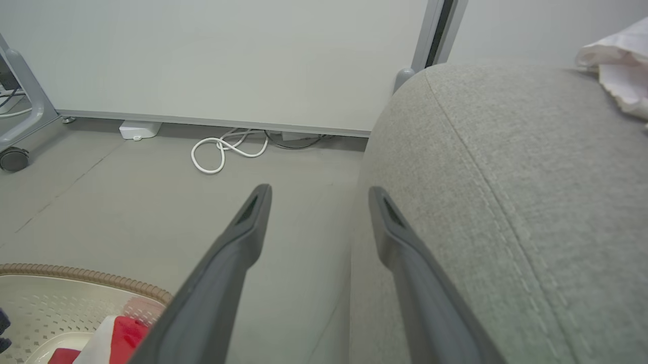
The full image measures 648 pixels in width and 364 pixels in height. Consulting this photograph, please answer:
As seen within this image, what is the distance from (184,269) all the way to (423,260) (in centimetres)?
46.6

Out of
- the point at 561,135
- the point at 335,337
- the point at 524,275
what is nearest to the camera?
the point at 524,275

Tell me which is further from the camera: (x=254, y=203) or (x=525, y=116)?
(x=525, y=116)

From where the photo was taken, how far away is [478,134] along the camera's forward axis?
14.6 centimetres

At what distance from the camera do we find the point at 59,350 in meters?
0.27

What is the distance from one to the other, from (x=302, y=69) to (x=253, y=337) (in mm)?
520

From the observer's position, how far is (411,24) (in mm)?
476

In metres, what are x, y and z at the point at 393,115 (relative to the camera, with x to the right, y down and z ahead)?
(0.071, -0.065, 0.245)

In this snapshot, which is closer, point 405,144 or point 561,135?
point 561,135

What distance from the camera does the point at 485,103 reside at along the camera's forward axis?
0.546ft

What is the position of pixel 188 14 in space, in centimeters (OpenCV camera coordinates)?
(-27.1, -33.9, 49.1)

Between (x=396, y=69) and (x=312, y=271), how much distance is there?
453 millimetres

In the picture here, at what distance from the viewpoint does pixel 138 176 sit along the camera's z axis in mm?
594

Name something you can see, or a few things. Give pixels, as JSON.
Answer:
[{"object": "white cable", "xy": [251, 155]}, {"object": "grey caster leg", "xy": [15, 157]}]

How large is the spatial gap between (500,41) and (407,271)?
61.0cm

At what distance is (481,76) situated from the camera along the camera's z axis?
20.0 cm

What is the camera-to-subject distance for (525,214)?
0.10m

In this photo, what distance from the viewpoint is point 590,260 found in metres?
0.08
